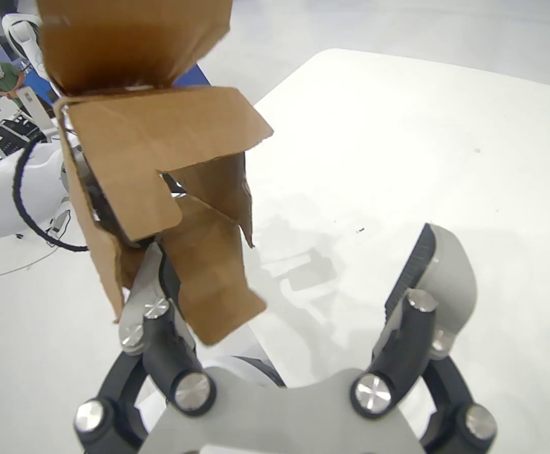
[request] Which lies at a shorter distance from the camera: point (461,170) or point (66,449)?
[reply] point (461,170)
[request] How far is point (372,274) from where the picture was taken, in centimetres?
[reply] 31.2
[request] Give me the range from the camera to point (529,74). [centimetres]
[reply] 114.9
